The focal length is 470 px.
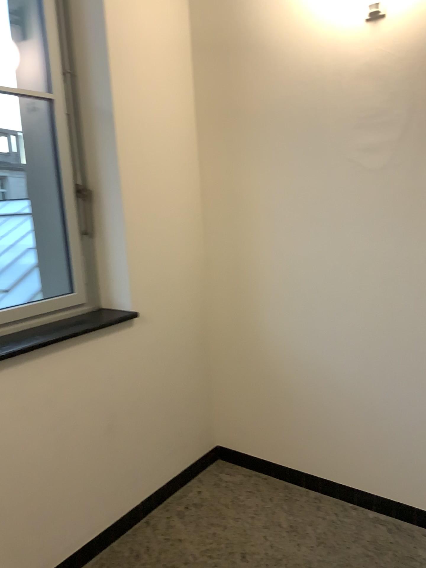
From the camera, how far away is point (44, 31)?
2.18 meters

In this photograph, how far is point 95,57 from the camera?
2197 millimetres

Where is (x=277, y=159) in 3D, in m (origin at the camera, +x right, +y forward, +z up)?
(0.33, 2.42, 0.60)

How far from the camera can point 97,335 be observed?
218 cm

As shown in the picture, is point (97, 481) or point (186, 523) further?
point (186, 523)

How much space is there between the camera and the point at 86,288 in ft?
7.86

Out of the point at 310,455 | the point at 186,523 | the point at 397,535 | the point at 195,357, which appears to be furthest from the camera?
the point at 195,357

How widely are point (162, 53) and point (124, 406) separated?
1.81 meters

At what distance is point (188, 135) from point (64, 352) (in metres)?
1.39

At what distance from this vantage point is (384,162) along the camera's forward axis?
2109 millimetres

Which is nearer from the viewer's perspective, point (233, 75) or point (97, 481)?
point (97, 481)

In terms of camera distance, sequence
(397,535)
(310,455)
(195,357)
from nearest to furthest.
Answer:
(397,535)
(310,455)
(195,357)

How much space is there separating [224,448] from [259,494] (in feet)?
1.43

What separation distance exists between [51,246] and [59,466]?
3.58 feet

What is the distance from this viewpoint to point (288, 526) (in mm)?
2342

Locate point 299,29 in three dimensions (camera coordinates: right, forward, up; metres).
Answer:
(0.41, 2.23, 1.18)

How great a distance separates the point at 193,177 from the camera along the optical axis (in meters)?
2.72

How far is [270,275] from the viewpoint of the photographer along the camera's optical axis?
256 cm

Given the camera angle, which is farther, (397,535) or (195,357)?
(195,357)

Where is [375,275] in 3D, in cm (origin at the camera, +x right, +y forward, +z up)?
(77, 222, 1)

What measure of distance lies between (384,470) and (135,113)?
7.07ft

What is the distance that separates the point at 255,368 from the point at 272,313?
37 cm

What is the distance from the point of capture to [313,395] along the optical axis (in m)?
2.53
